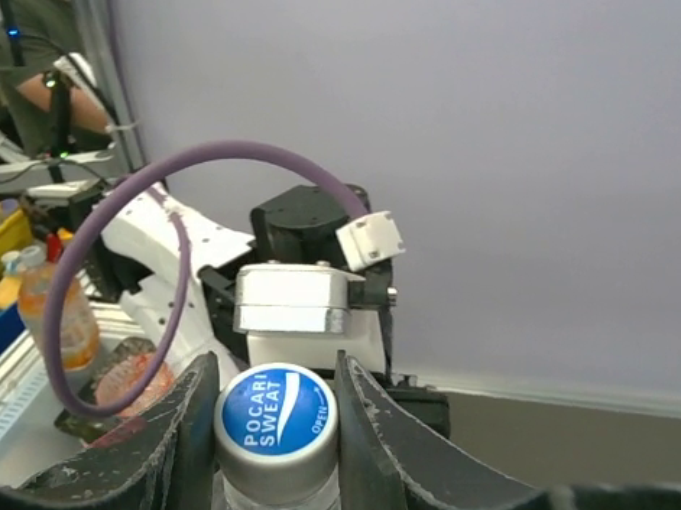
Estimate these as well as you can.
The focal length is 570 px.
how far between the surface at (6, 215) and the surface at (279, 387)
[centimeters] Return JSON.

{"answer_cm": 294.2}

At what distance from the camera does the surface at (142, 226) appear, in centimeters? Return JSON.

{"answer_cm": 45.0}

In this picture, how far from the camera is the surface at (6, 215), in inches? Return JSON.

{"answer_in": 101.9}

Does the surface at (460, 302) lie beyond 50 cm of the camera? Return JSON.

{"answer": true}

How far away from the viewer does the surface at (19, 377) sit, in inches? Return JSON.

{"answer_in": 33.7}

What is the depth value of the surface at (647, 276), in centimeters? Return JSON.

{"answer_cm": 71.4}

